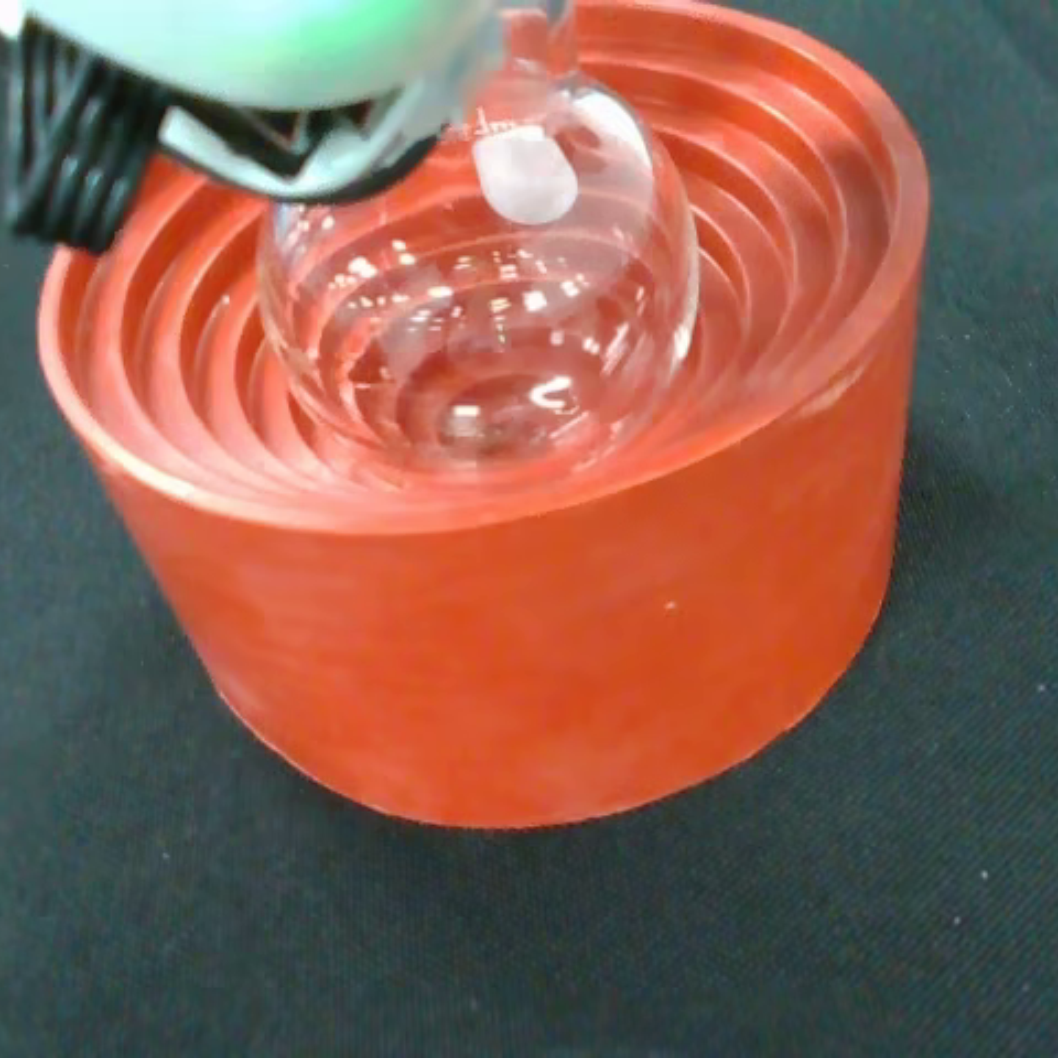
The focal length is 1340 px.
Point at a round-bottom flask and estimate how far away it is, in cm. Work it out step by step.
Pixel: (492, 314)
Endpoints: (301, 403), (669, 160)
Span in pixels = sqrt((669 - 301)**2 + (403 - 160)**2) = 441 px
Real span ~ 4.7 cm
Distance = focal length * real span / span in pixels = 1340 * 4.7 / 441 = 14.3 cm
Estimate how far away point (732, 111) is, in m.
0.162
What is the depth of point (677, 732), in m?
0.142
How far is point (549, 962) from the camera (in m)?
0.139
